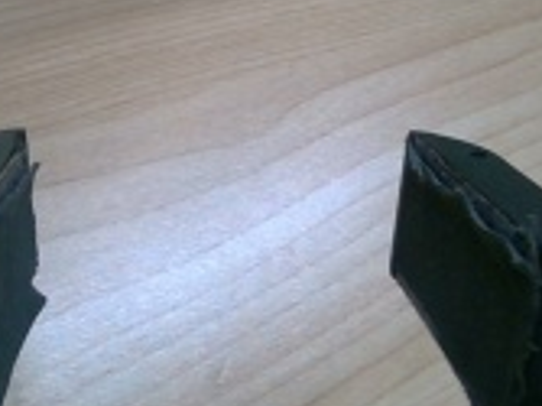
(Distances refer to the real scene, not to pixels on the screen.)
The segment joining the point at (485, 167) and the point at (86, 193) has a length of 0.09 m.
From the lens, the point at (160, 82) is about 0.17 m away.
A straight line from the point at (332, 160) to the point at (160, 82) would be 0.05 m long.
Measured from the camera, the point at (306, 154) is 0.18 m away.
The depth offset of the point at (86, 193) relative to the point at (485, 167) is 0.05 m.
